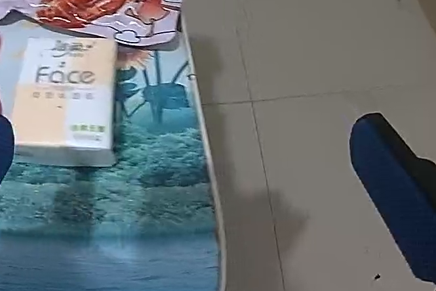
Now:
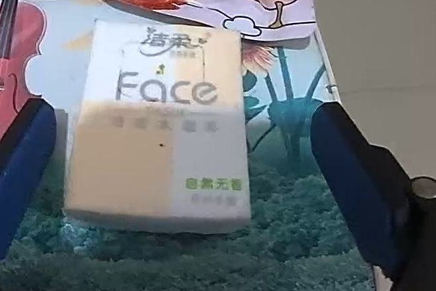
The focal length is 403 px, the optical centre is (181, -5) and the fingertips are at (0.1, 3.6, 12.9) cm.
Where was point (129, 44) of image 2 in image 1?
[45, 50]
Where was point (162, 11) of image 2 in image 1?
[75, 29]
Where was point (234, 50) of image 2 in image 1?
[110, 51]
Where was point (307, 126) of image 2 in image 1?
[169, 101]
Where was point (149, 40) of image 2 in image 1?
[57, 47]
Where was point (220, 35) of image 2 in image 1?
[103, 42]
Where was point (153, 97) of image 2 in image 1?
[56, 80]
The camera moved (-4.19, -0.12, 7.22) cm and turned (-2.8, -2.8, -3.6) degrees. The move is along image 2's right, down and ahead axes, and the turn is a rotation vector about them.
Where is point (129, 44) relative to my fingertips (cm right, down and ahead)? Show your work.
Match in image 1: (45, 50)
Lens distortion: too large to triangulate
Depth by eye ≈ 12.0 cm
Right of the camera = (x − centre x) × depth ÷ focal length = (129 − 181) × 12.0 ÷ 403 = -1.5 cm
Down from the camera = (y − centre y) × depth ÷ focal length = (44 − (-5)) × 12.0 ÷ 403 = 1.5 cm
From the fingertips = (right, down, depth) − fingertips = (-1.5, 1.5, 12.0) − (0.1, 3.6, 12.9) = (-1.6, -2.1, -0.9) cm
Between the fingers? no
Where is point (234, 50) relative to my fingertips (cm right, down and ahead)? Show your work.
Match in image 1: (110, 51)
Lens distortion: small
With the camera's turn undone = (110, 51) rotated by (2.8, 2.8, 3.6) degrees = (128, 27)
Shift in x = 128 − 234 = -106 px
Pixels from centre = 128 − 181 = -53 px
Depth = (focal length × move right − pixels from centre × move ahead) ÷ shift = (403 × (-4.19) − (-53) × 7.22) ÷ (-106) = (-1688.57 − (-382.66)) ÷ (-106) = -1305.91 ÷ (-106) = 12.3 cm
Right of the camera = (x − centre x) × depth ÷ focal length = (234 − 181) × 12.3 ÷ 403 = 1.6 cm
Down from the camera = (y − centre y) × depth ÷ focal length = (50 − (-5)) × 12.3 ÷ 403 = 1.7 cm
From the fingertips = (right, down, depth) − fingertips = (1.6, 1.7, 12.3) − (0.1, 3.6, 12.9) = (1.5, -1.9, -0.6) cm
Between the fingers? no
